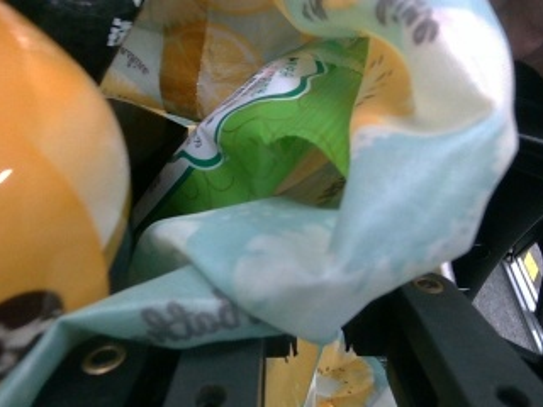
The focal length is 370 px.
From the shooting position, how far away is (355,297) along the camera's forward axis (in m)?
0.061

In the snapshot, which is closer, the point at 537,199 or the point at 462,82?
the point at 462,82

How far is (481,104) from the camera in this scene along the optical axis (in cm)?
5.3

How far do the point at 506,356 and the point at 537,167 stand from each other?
0.928 ft

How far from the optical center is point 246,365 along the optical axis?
0.184ft

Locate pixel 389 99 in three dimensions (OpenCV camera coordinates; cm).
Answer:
(2.0, -1.8, 6.2)

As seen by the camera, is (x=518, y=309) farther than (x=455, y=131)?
Yes

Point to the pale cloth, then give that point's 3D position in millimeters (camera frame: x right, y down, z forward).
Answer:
(297, 273), at (4, 11, 59)

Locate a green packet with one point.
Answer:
[272, 143]

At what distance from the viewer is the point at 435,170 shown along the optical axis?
55 mm

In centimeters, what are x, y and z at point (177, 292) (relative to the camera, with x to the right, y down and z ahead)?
(-1.6, 1.5, 6.2)

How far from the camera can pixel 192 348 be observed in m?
0.060

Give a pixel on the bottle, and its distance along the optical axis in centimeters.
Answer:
(2, 211), 5.0 centimeters

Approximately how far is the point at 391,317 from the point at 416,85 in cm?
4.7

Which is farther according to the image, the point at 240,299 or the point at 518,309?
the point at 518,309

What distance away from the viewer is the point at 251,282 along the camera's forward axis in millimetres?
61

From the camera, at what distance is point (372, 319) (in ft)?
0.267

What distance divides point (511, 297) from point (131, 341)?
1320mm

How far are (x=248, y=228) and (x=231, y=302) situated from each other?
0.049 feet

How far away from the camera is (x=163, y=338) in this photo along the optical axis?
6.1cm
